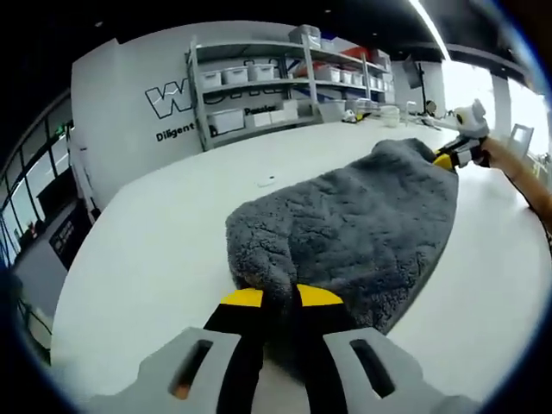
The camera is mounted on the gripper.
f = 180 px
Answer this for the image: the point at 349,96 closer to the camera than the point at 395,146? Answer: nope
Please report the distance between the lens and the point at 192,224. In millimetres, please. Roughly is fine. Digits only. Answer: 245
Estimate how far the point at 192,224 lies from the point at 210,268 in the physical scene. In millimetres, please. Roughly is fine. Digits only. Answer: 103
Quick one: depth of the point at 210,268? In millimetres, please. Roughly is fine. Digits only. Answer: 167
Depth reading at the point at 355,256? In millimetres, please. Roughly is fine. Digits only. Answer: 119
